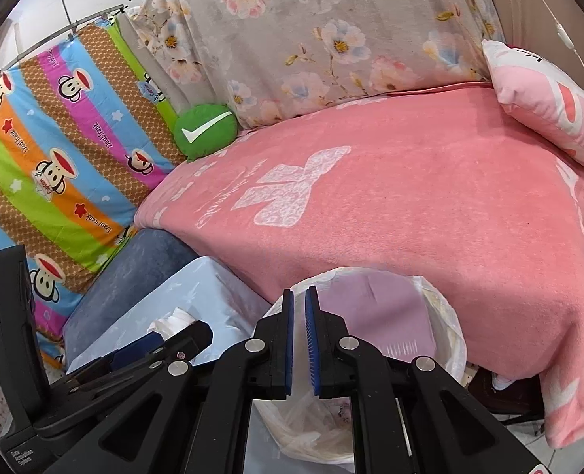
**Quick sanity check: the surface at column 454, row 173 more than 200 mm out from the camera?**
Yes.

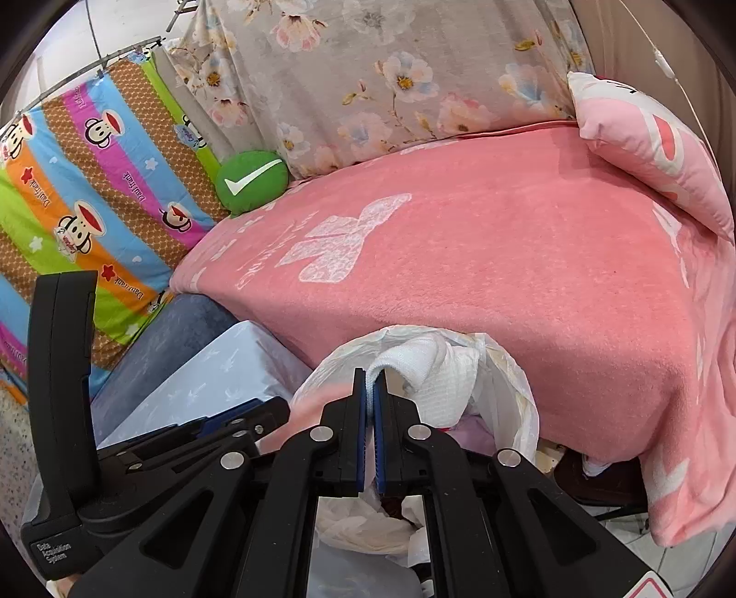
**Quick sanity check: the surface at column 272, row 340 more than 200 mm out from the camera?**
Yes.

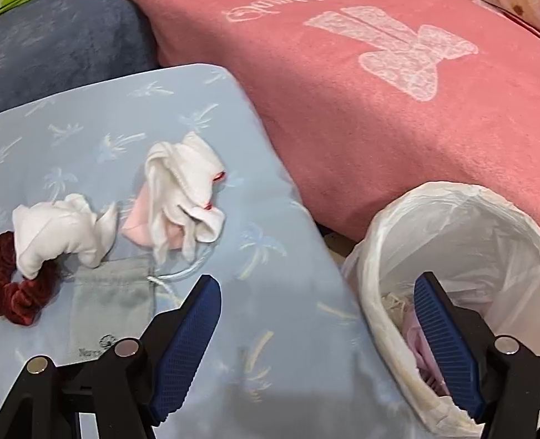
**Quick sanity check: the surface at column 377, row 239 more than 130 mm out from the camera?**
Yes.

